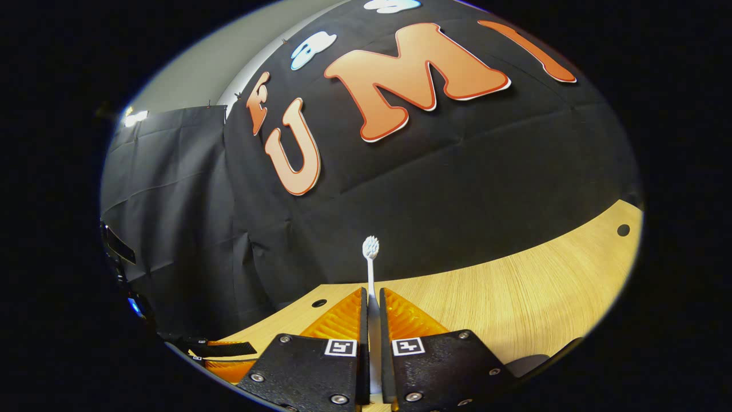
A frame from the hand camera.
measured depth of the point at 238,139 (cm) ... 64.6
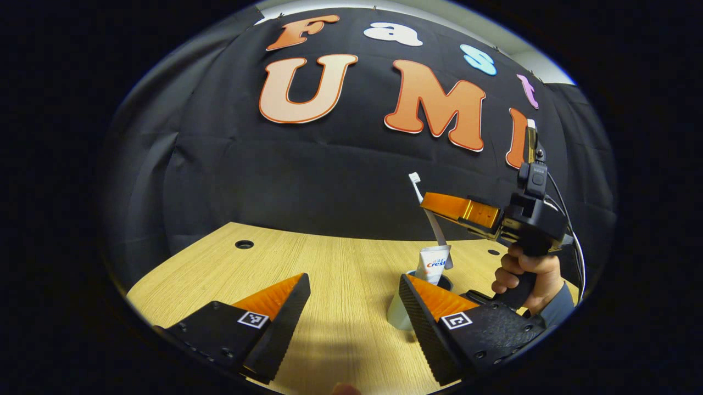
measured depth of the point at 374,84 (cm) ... 42.4
